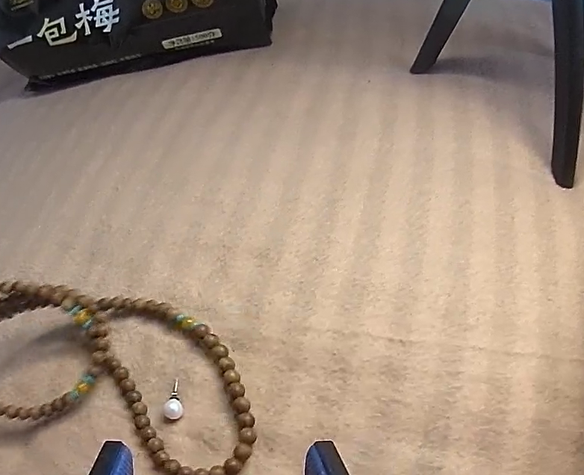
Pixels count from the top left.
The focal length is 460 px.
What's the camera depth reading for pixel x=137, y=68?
about 35.3 cm
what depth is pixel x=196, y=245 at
about 22.7 cm
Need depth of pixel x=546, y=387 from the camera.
about 15.7 cm
